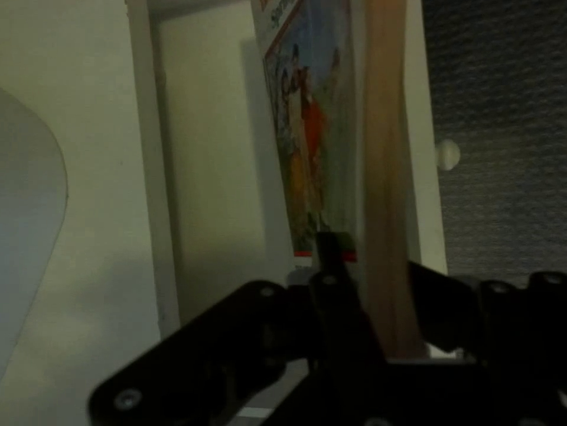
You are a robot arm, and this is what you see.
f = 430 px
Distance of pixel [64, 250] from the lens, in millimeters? 241 millimeters
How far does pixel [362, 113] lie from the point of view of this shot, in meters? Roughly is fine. 0.13 meters
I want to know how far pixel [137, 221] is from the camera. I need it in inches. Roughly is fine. 9 inches
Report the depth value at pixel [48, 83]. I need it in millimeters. 238 millimeters
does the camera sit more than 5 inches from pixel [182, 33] yes
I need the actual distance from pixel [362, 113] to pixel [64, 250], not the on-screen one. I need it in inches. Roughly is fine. 8 inches
